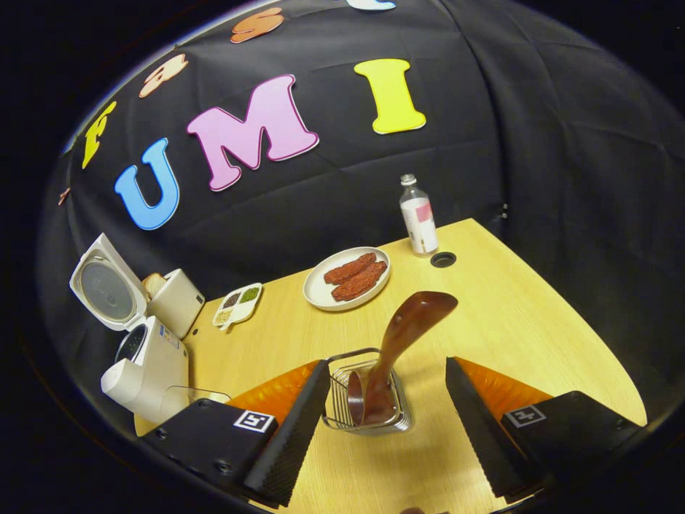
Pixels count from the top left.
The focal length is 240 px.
[INFO] depth at pixel (344, 91): 47 cm
[INFO] pixel (416, 308) observed depth: 12 cm
[INFO] farther from camera (pixel (420, 88) vs pixel (522, 353)): pixel (420, 88)
[INFO] nearer the camera, pixel (435, 267) or pixel (361, 235): pixel (435, 267)
